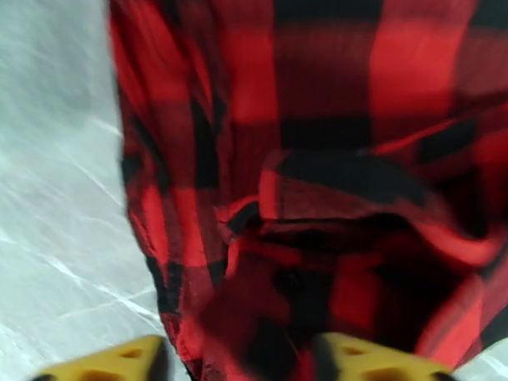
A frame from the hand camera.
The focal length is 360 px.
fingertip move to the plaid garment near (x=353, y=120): right 4 centimeters / up 4 centimeters / forward 7 centimeters
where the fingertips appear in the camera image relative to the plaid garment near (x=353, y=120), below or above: below
